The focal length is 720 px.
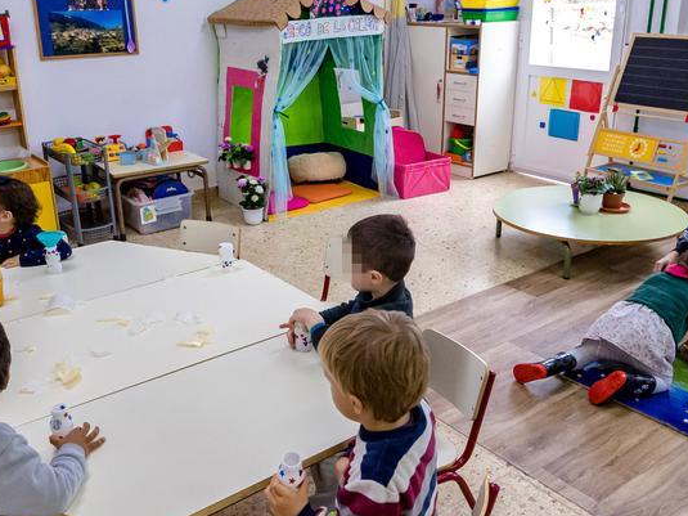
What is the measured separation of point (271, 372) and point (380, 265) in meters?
0.43

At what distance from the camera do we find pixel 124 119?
17.2 ft

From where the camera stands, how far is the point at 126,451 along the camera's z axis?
5.61 ft

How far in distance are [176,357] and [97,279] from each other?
0.71m

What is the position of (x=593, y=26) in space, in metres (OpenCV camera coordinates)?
(1.96, -1.83, 5.77)

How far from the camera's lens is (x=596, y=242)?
4114 mm

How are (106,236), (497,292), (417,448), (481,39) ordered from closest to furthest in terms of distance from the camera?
(417,448) < (497,292) < (106,236) < (481,39)

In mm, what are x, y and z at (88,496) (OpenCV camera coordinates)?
(-561, 521, 1554)

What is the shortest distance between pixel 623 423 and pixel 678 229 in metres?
1.80

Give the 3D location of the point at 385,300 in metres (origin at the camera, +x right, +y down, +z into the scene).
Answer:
(0.12, 0.13, 2.19)

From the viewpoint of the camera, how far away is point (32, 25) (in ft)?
15.4

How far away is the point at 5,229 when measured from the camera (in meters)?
2.92

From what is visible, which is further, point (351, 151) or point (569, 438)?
point (351, 151)

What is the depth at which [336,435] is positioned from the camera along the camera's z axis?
5.77 feet

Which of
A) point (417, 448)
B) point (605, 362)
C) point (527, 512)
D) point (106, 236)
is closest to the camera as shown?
point (417, 448)

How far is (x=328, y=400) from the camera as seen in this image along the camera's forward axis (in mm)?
1899

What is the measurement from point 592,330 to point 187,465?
2135mm

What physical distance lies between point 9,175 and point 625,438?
363cm

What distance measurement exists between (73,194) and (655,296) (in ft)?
11.5

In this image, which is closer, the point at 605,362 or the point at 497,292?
the point at 605,362

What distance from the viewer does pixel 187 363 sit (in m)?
2.10

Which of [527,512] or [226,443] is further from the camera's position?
[527,512]

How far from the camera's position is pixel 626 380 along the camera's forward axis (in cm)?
307
